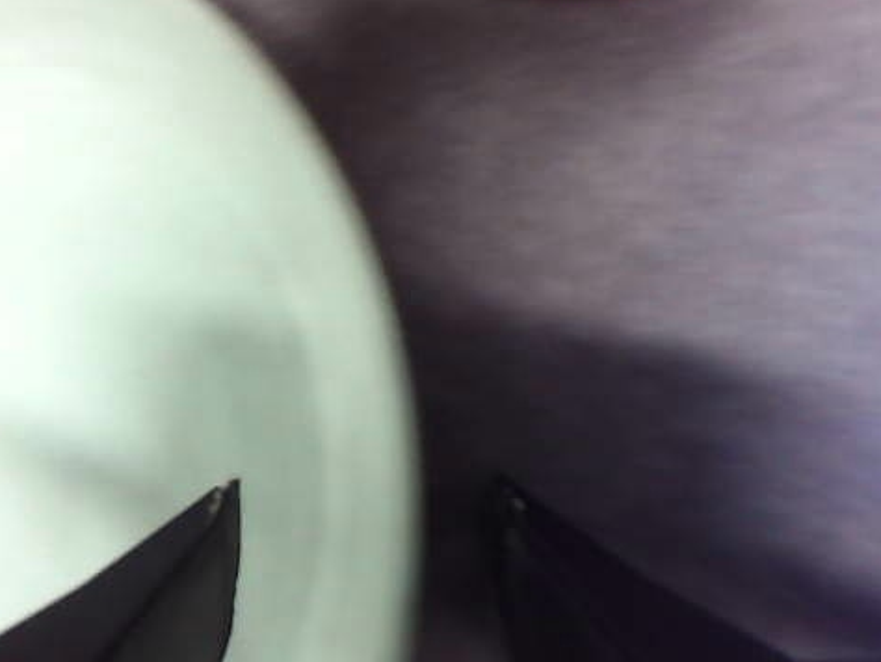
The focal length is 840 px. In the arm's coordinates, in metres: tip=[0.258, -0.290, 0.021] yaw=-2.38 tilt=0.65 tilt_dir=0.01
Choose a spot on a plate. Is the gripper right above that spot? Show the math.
Plate: at (73, 292)
Spot straight below the gripper: (364, 506)
Gap right in the picture ≈ -0.066 m
Gap up in the picture ≈ 0.038 m
Picture right, in the arm's axes = (cos(yaw), sin(yaw)) = (cos(-2.38), sin(-2.38)) = (-0.724, -0.690)
Picture up, in the arm's axes = (-sin(yaw), cos(yaw)) = (0.690, -0.724)
Move = gap right × picture right + gap up × picture up = -0.066 × (-0.724, -0.690) + 0.038 × (0.690, -0.724) = (0.074, 0.018) m
Goal = tip + move = (0.258, -0.290) + (0.074, 0.018) = (0.332, -0.272) m
Length of the move = √(0.074² + 0.018²) = 0.076 m
Lined up (within 0.02 m)? 0.076 ≥ 0.02, so no
